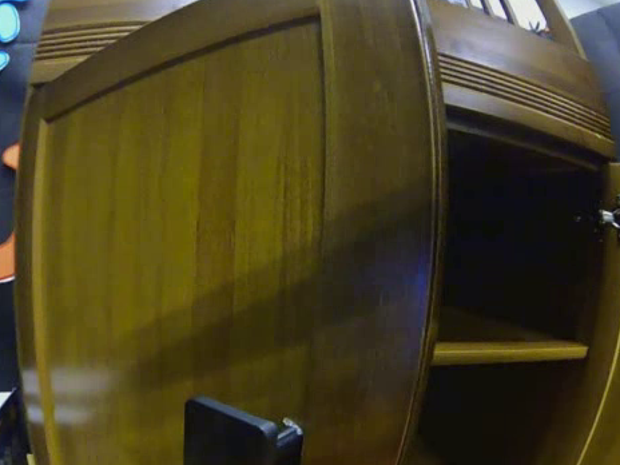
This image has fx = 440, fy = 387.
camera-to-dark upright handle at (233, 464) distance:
98mm
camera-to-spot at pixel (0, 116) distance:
603mm
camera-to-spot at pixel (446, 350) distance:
341mm
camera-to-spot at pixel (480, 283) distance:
589mm
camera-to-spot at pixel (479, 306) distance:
582mm
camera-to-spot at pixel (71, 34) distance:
255mm
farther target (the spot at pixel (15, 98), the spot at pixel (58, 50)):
the spot at pixel (15, 98)
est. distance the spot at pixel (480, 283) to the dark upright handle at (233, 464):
561mm
